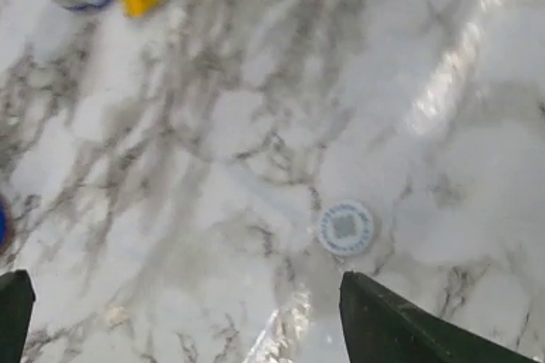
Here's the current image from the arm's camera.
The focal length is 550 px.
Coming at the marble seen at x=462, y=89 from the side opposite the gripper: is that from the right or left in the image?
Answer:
right
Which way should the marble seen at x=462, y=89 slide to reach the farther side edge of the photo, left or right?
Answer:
left
